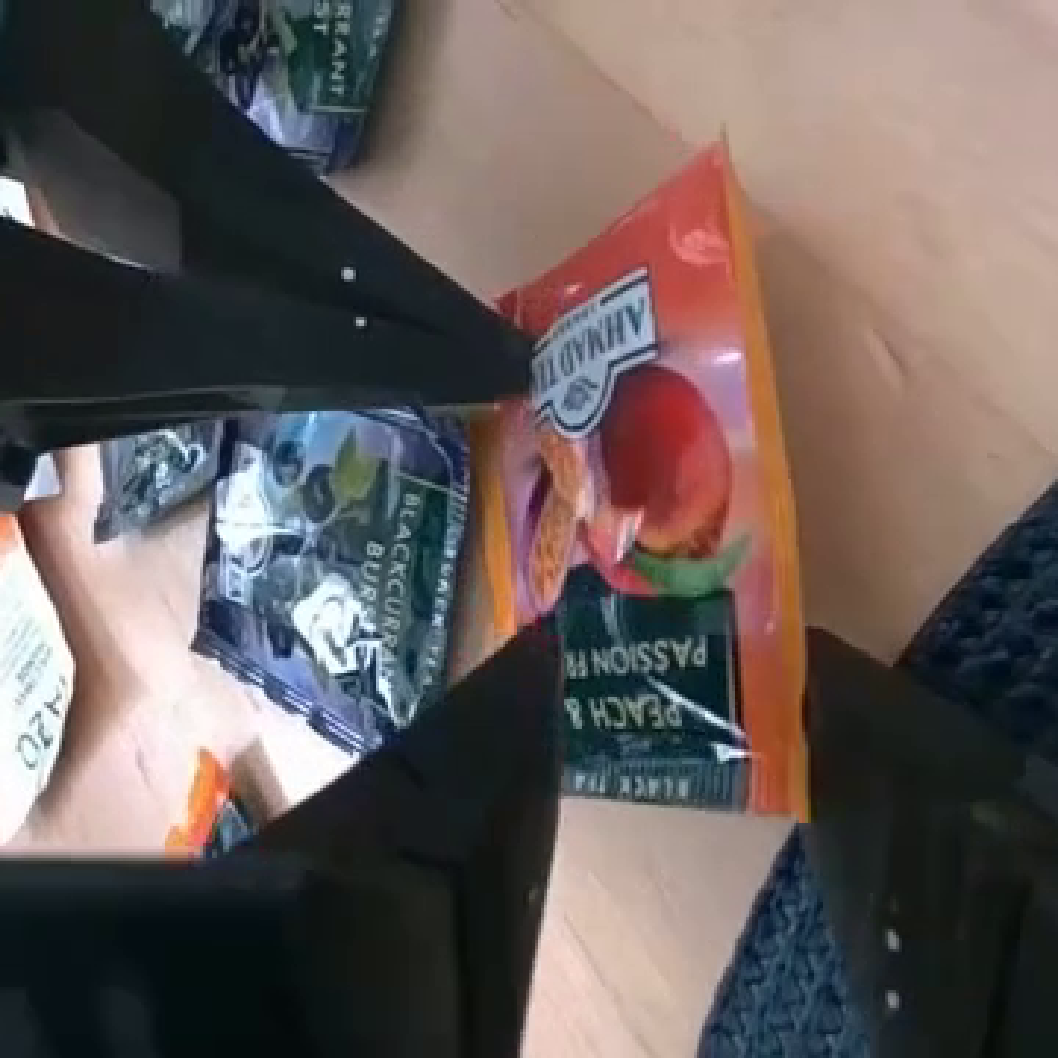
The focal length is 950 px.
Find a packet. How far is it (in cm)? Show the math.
Location: (636, 480)
Endpoints: (612, 228), (664, 804)
Apparent size = √((664 − 612)² + (804 − 228)²) = 578 px
Actual size ≈ 7.9 cm
Distance = focal length × actual size / apparent size = 950 × 7.9 / 578 = 13.0 cm
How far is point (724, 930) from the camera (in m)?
0.12
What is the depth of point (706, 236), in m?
0.12
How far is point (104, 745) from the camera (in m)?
0.24
